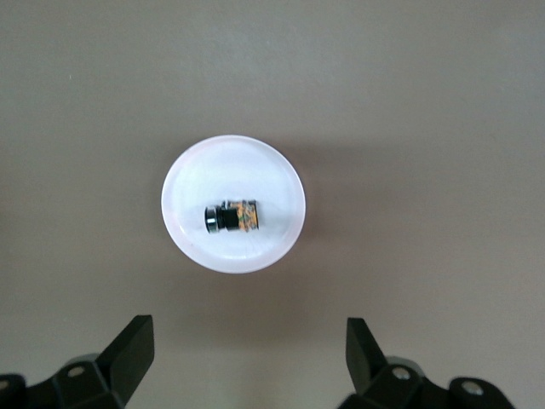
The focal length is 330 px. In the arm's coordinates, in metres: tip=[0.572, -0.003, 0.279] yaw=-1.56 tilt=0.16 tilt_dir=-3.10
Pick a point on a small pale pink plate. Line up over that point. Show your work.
Small pale pink plate: at (256, 170)
Where the gripper would land: (263, 193)
Error right in the picture ≈ -0.008 m
Error up in the picture ≈ 0.031 m
Picture right, in the arm's axes = (cos(yaw), sin(yaw)) = (cos(-1.56), sin(-1.56)) = (0.011, -1.000)
Picture up, in the arm's axes = (-sin(yaw), cos(yaw)) = (1.000, 0.011)
Move = error right × picture right + error up × picture up = -0.008 × (0.011, -1.000) + 0.031 × (1.000, 0.011) = (0.031, 0.008) m
New position = tip + move = (0.572, -0.003) + (0.031, 0.008) = (0.603, 0.005) m
Length of the move = √(0.031² + 0.008²) = 0.032 m
Lined up before moving (within 0.02 m)? 0.032 ≥ 0.02, so no
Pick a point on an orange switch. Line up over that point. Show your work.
Orange switch: at (232, 217)
Where the gripper would land: (263, 193)
Error right in the picture ≈ -0.039 m
Error up in the picture ≈ -0.024 m
Picture right, in the arm's axes = (cos(yaw), sin(yaw)) = (cos(-1.56), sin(-1.56)) = (0.011, -1.000)
Picture up, in the arm's axes = (-sin(yaw), cos(yaw)) = (1.000, 0.011)
Move = error right × picture right + error up × picture up = -0.039 × (0.011, -1.000) + (-0.024) × (1.000, 0.011) = (-0.024, 0.039) m
New position = tip + move = (0.572, -0.003) + (-0.024, 0.039) = (0.548, 0.036) m
Length of the move = √((-0.024)² + 0.039²) = 0.046 m
Lined up before moving (within 0.02 m)? 0.046 ≥ 0.02, so no
